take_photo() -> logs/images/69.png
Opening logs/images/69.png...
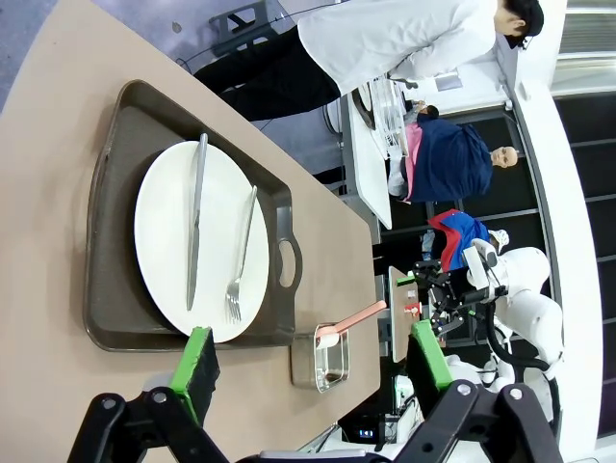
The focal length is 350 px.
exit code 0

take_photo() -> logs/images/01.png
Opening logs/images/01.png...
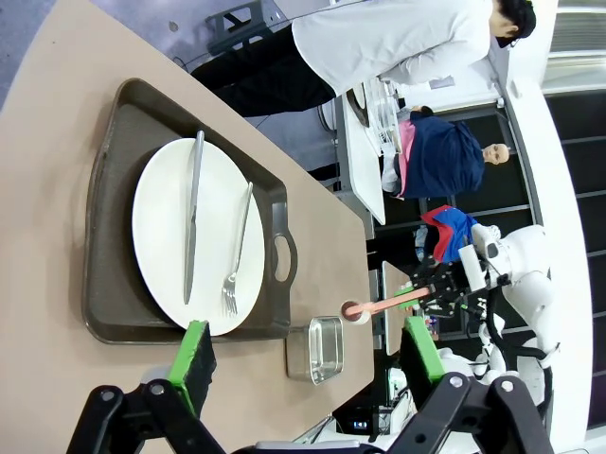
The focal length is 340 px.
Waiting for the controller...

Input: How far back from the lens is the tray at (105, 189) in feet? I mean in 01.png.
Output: 1.0 ft
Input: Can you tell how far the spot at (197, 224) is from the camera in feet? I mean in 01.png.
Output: 1.4 ft
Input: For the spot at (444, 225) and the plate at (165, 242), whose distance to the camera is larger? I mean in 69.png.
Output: the spot at (444, 225)
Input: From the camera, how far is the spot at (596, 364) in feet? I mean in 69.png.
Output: 10.5 ft
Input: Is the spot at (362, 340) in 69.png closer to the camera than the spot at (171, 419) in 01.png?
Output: no
